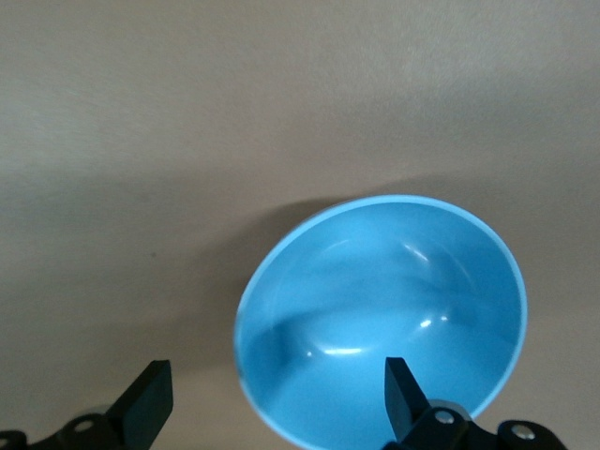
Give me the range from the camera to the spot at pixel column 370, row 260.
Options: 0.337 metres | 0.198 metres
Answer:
0.198 metres
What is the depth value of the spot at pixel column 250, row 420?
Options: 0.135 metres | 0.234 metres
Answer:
0.234 metres
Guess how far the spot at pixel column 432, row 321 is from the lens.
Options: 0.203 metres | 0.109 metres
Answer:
0.203 metres
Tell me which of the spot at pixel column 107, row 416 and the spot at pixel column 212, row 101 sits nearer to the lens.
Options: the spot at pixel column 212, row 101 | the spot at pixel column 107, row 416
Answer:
the spot at pixel column 107, row 416
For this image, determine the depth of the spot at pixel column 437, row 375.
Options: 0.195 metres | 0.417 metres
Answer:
0.195 metres
